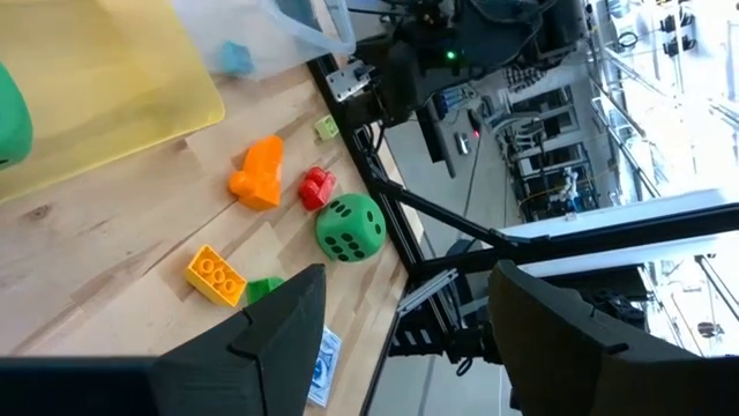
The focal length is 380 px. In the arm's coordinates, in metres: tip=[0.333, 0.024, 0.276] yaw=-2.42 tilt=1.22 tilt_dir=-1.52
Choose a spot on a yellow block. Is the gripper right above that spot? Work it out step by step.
Yellow block: at (211, 275)
Spot straight below the gripper: (3, 346)
Error right in the picture ≈ 0.125 m
Error up in the picture ≈ 0.078 m
Picture right, in the arm's axes = (cos(yaw), sin(yaw)) = (cos(-2.42), sin(-2.42)) = (-0.751, -0.661)
Picture up, in the arm's axes = (-sin(yaw), cos(yaw)) = (0.661, -0.751)
Move = error right * picture right + error up * picture up = 0.125 * (-0.751, -0.661) + 0.078 * (0.661, -0.751) = (-0.042, -0.141) m
New position = tip + move = (0.333, 0.024) + (-0.042, -0.141) = (0.291, -0.117) m
Length of the move = sqrt((-0.042)^2 + (-0.141)^2) = 0.147 m
Lined up (within 0.02 m)? 0.147 >= 0.02, so no
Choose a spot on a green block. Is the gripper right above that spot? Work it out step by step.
Green block: at (258, 284)
Spot straight below the gripper: (3, 346)
Error right in the picture ≈ 0.191 m
Error up in the picture ≈ 0.087 m
Picture right, in the arm's axes = (cos(yaw), sin(yaw)) = (cos(-2.42), sin(-2.42)) = (-0.751, -0.661)
Picture up, in the arm's axes = (-sin(yaw), cos(yaw)) = (0.661, -0.751)
Move = error right * picture right + error up * picture up = 0.191 * (-0.751, -0.661) + 0.087 * (0.661, -0.751) = (-0.086, -0.192) m
New position = tip + move = (0.333, 0.024) + (-0.086, -0.192) = (0.247, -0.168) m
Length of the move = sqrt((-0.086)^2 + (-0.192)^2) = 0.210 m
Lined up (within 0.02 m)? 0.210 >= 0.02, so no
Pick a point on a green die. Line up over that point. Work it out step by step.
Green die: at (350, 223)
Spot straight below the gripper: (3, 346)
Error right in the picture ≈ 0.294 m
Error up in the picture ≈ 0.194 m
Picture right, in the arm's axes = (cos(yaw), sin(yaw)) = (cos(-2.42), sin(-2.42)) = (-0.751, -0.661)
Picture up, in the arm's axes = (-sin(yaw), cos(yaw)) = (0.661, -0.751)
Move = error right * picture right + error up * picture up = 0.294 * (-0.751, -0.661) + 0.194 * (0.661, -0.751) = (-0.093, -0.340) m
New position = tip + move = (0.333, 0.024) + (-0.093, -0.340) = (0.240, -0.316) m
Length of the move = sqrt((-0.093)^2 + (-0.340)^2) = 0.352 m
Lined up already (within 0.02 m)? 0.352 >= 0.02, so no
